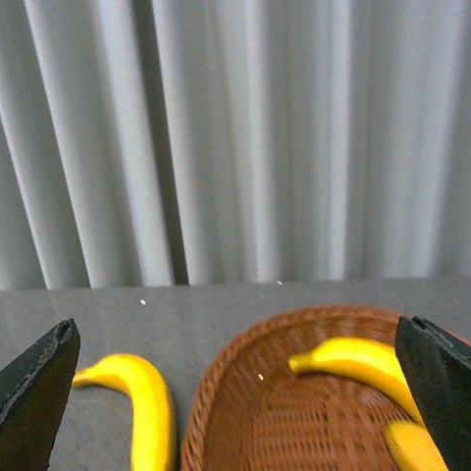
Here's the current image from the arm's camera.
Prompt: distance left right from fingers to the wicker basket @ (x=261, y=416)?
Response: 5.4cm to the right

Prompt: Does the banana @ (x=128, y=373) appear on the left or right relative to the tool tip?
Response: left

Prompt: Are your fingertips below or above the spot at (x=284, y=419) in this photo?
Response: above

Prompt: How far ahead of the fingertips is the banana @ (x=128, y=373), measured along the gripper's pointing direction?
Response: approximately 20.4cm

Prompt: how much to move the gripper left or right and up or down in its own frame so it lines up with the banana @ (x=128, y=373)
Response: 7.6cm to the left, then 25.1cm down

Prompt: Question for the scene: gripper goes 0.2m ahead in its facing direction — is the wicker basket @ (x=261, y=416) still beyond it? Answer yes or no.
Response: no

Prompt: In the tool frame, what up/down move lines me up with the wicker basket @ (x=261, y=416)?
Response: 25.2cm down

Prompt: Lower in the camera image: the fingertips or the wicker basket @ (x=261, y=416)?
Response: the wicker basket @ (x=261, y=416)

